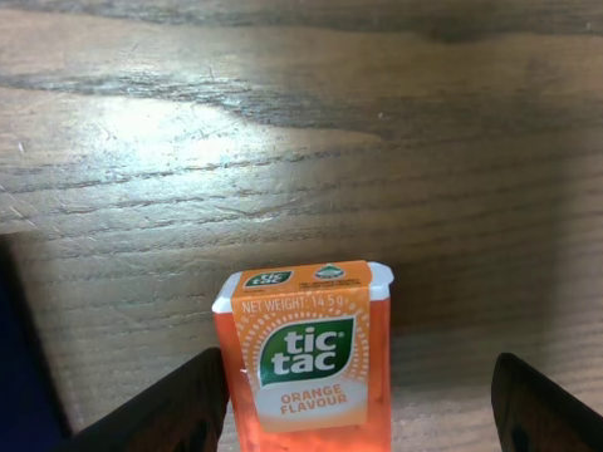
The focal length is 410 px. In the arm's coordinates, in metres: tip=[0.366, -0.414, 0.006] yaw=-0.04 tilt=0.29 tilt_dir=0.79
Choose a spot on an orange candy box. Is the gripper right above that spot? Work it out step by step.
Orange candy box: pixel (308, 365)
Going straight down, the gripper lands at: (352, 377)
Gap right in the picture ≈ -0.010 m
Gap up in the picture ≈ 0.010 m
Picture right, in the arm's axes = (cos(yaw), sin(yaw)) = (cos(-0.04), sin(-0.04)) = (0.999, -0.040)
Picture up, in the arm's axes = (-sin(yaw), cos(yaw)) = (0.040, 0.999)
Move = gap right · picture right + gap up · picture up = -0.010 · (0.999, -0.040) + 0.010 · (0.040, 0.999) = (-0.010, 0.010) m
Goal = tip + move = (0.366, -0.414) + (-0.010, 0.010) = (0.356, -0.404) m
Length of the move = √((-0.010)² + 0.010²) = 0.014 m
Lined up (within 0.02 m)? 0.014 < 0.02, so yes
